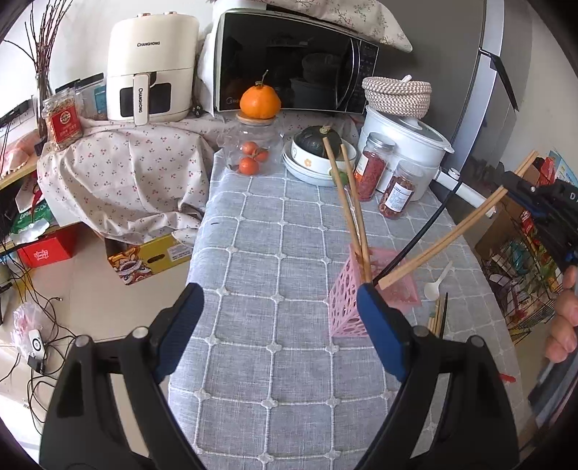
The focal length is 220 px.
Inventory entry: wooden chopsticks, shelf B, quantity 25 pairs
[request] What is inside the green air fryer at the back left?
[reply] The air fryer is white, not green, and its inside isn't visible.
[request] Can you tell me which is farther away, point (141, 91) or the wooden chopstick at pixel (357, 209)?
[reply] point (141, 91)
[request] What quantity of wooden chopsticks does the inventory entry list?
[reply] 25 pairs
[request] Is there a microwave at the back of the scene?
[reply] Yes, there is.
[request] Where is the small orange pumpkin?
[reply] It is on top of a clear glass jar, in front of the microwave.
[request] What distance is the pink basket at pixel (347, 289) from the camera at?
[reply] 22.9 centimetres
